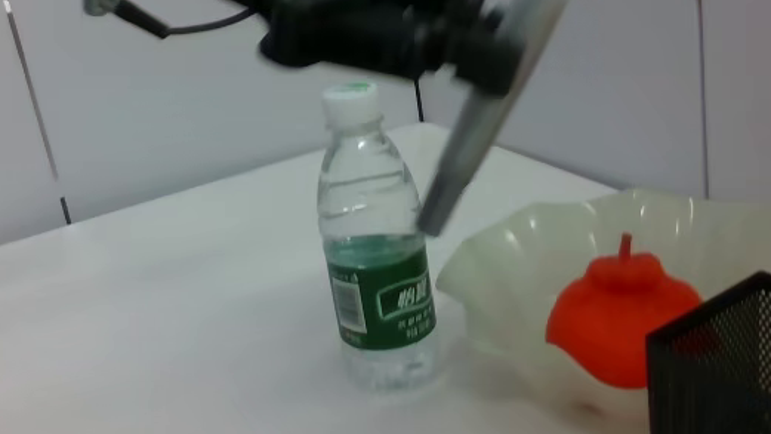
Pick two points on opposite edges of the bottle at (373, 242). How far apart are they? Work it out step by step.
Real span ≈ 18.0 cm
Endpoints: (351, 83), (394, 388)
Span in the image = √((394 - 351)² + (388 - 83)²) = 308 px
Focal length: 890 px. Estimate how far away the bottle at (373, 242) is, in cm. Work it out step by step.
Depth = focal length × real span / span in the image = 890 × 18.0 / 308 = 52.0 cm
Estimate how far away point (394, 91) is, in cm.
101.8
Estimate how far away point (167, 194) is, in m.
0.955
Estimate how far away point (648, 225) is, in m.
0.594
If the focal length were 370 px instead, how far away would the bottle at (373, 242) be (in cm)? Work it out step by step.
Depth = focal length × real span / span in the image = 370 × 18.0 / 308 = 21.6 cm
